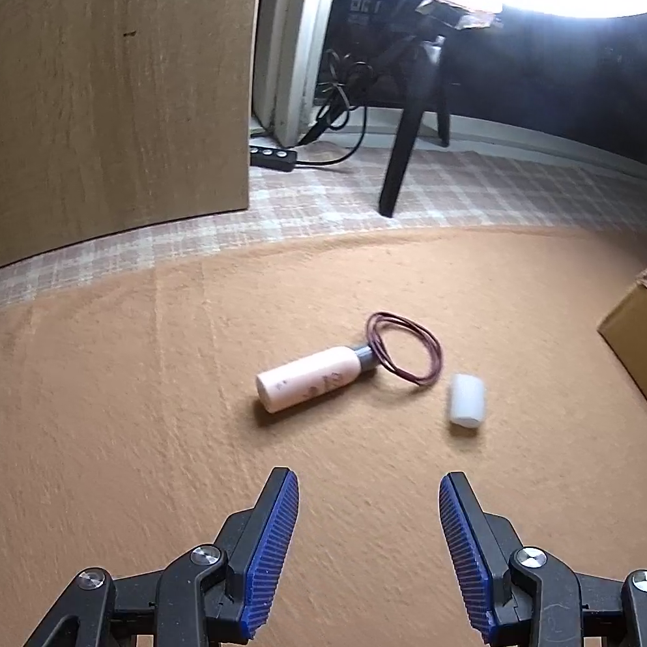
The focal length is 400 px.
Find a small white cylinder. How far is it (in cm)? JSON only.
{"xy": [466, 389], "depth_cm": 22.6}
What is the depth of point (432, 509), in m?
0.198
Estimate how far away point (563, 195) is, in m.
0.431
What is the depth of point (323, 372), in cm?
20.5
